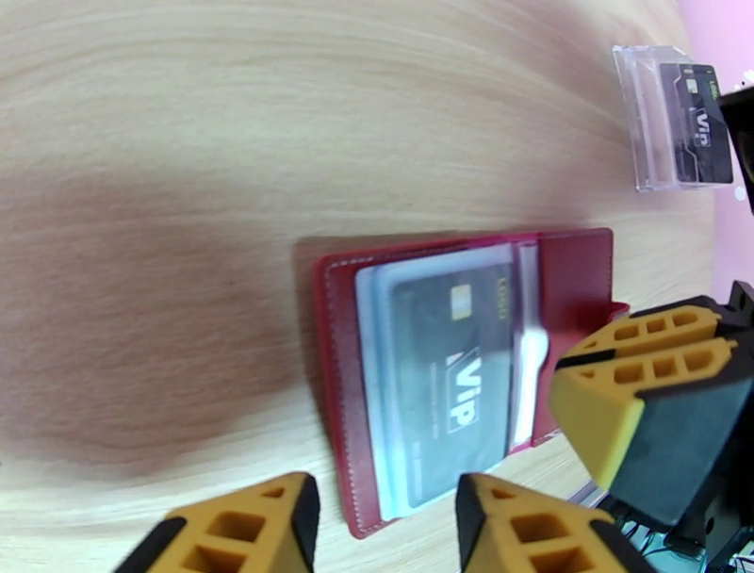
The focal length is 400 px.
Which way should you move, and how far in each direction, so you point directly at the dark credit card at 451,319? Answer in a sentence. Lining the jaws up with the dark credit card at 451,319 requires a translation of 2.1 cm to the right and 1.8 cm up.
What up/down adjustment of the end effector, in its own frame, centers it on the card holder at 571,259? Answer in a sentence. In gripper coordinates, the vertical correction needed to align with the card holder at 571,259 is 2.5 cm up.
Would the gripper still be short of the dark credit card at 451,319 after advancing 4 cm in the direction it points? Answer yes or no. yes
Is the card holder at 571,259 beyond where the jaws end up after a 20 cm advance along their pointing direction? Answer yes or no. no
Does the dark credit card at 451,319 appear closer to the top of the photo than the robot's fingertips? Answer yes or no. Yes.
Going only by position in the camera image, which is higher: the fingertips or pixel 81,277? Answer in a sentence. Pixel 81,277 is higher in the camera image.
